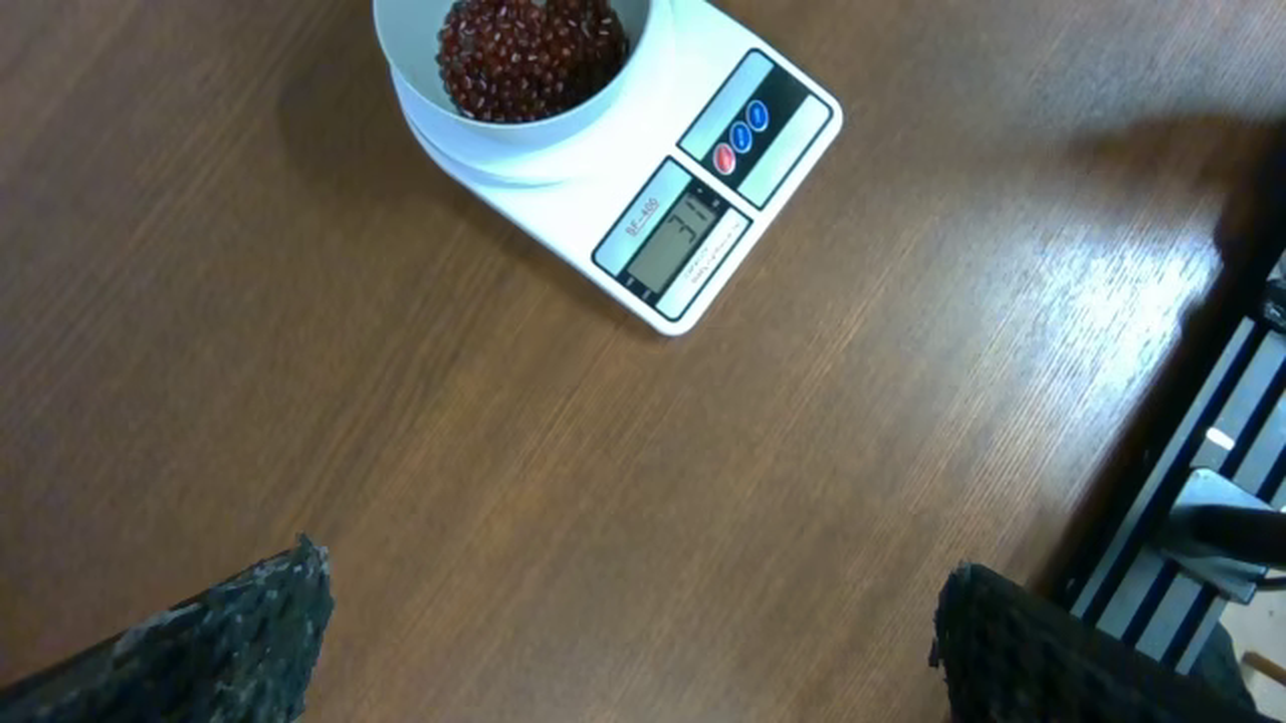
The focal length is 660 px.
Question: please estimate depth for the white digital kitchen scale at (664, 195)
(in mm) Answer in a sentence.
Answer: The range from the camera to the white digital kitchen scale at (664, 195) is 333 mm.

